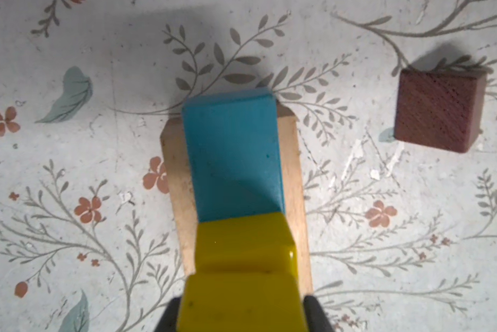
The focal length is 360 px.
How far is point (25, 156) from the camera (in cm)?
15.4
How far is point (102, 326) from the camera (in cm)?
17.4
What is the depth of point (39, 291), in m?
0.168
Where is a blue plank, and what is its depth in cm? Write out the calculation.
Pixel: (231, 132)
Opposite edges: (189, 160), (279, 149)
Apparent size = √((279 - 189)² + (160 - 149)²) = 91 px
True size ≈ 2.9 cm
Depth = focal length · true size / apparent size = 360 · 2.9 / 91 = 11.5 cm
